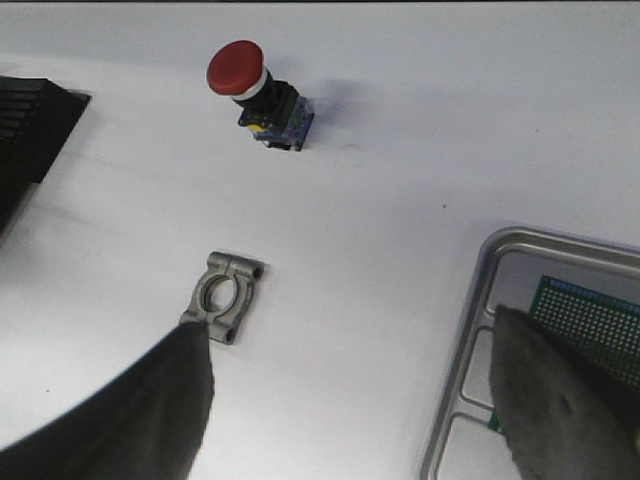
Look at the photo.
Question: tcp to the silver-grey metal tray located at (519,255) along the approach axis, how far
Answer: 156 millimeters

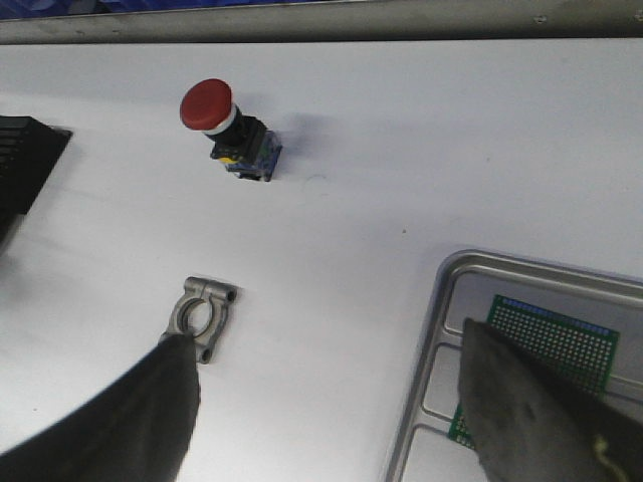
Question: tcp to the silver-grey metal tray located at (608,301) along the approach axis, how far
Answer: 126 millimeters

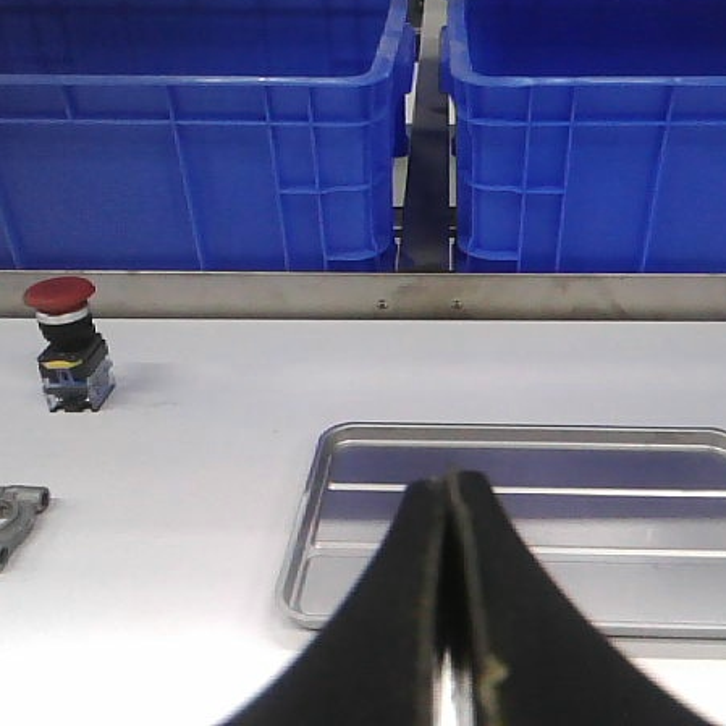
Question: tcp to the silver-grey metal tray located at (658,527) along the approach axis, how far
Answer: 231 millimeters

